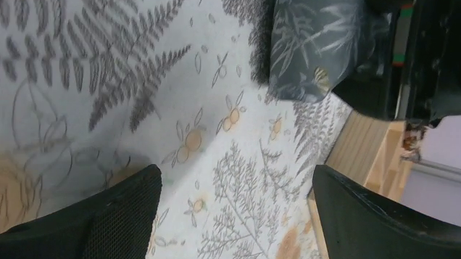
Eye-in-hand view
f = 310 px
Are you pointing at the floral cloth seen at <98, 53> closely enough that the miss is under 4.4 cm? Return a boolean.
false
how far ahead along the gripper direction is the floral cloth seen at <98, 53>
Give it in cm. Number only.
1.5
